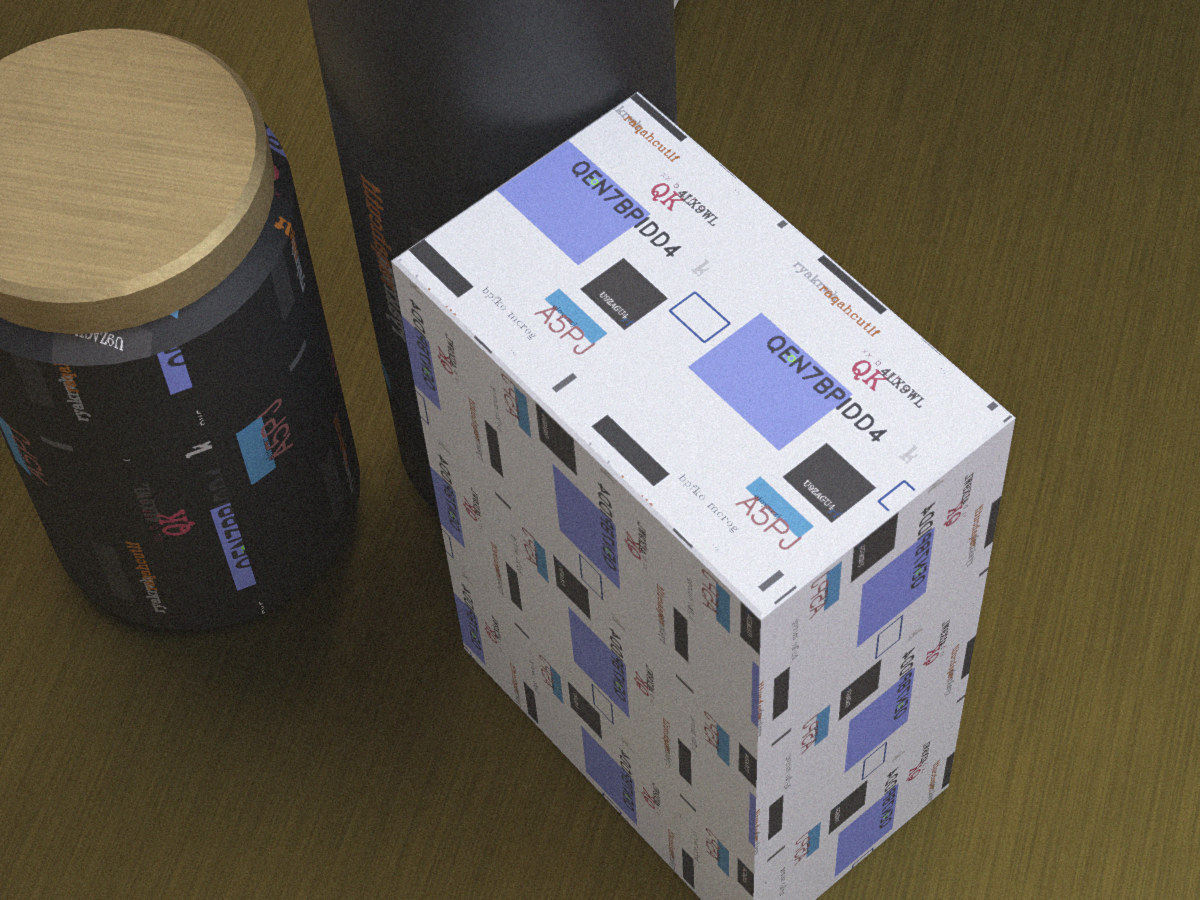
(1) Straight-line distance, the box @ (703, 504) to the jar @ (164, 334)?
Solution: 136 millimeters.
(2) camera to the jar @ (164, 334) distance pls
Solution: 520 millimeters.
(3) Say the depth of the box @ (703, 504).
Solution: 448 millimeters.
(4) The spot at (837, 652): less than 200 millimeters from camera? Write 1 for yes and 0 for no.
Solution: 0
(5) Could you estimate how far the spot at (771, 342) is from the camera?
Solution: 467 millimeters.
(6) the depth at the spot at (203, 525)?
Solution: 578 millimeters.
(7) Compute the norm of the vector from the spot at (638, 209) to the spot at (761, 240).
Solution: 25 millimeters.
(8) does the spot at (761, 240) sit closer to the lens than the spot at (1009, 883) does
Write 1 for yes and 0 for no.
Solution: 1
